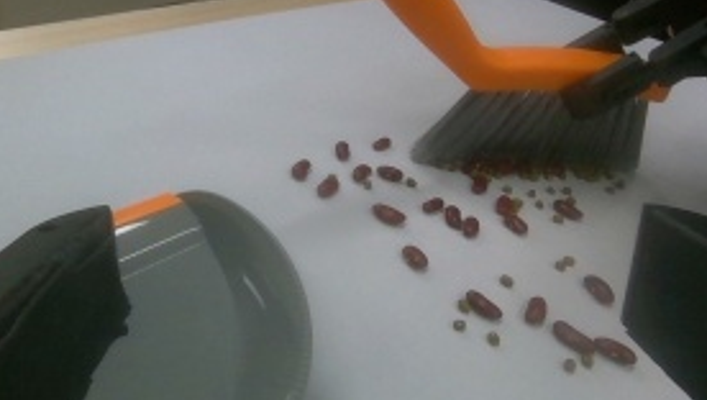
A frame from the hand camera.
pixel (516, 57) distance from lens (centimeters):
28.5
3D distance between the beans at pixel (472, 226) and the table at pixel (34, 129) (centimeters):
24.0
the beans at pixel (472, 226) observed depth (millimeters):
283
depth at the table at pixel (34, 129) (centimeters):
29.3
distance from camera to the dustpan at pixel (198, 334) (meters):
0.205
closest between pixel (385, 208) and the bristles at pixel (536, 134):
pixel (385, 208)
